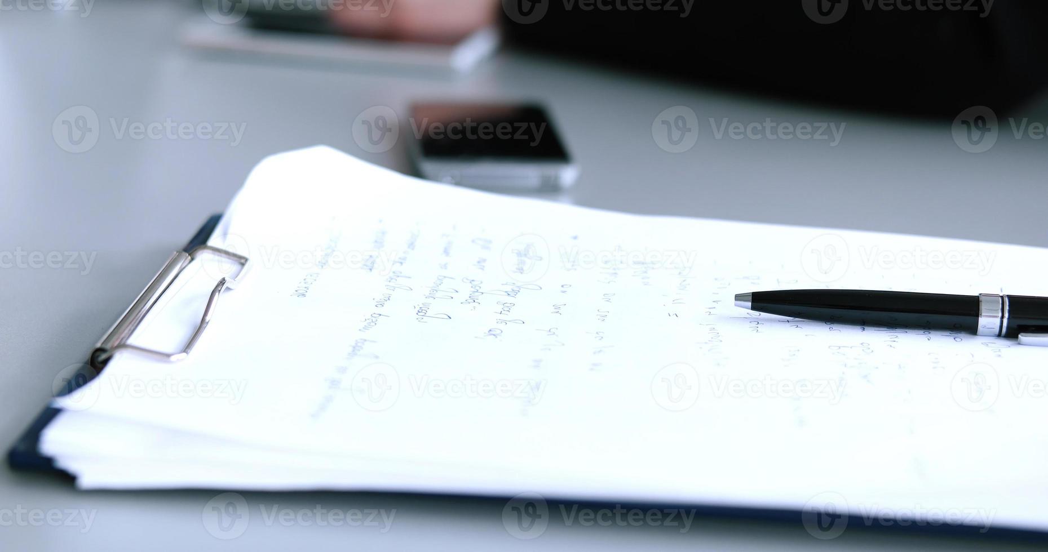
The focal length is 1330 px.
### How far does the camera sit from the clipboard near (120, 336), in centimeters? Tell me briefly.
From where the picture was taken, the clipboard near (120, 336) is about 38.4 cm away.

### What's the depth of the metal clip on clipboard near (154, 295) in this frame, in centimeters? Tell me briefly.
Measured from the camera, the metal clip on clipboard near (154, 295) is 40.5 cm away.

